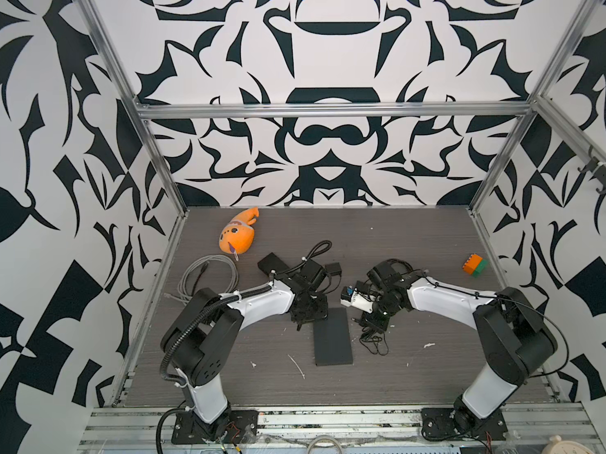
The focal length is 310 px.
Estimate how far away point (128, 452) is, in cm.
72.0
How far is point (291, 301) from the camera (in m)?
0.662
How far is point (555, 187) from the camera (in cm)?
87.9
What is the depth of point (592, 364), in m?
0.758
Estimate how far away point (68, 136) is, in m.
0.713
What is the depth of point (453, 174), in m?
1.169
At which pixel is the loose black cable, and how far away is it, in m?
(205, 263), 1.052 m
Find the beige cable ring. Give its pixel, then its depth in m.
(319, 439), 0.716 m
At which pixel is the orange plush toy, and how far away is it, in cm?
(236, 239), 103.5 cm
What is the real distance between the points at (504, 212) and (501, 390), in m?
0.748
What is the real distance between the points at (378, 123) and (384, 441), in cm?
91.6
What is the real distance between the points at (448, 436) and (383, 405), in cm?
15.9
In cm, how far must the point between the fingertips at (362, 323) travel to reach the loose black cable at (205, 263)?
55.3
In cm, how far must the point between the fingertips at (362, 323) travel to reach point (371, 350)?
8.0
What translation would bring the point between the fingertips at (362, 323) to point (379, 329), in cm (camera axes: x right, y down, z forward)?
3.1, -1.2, -10.4
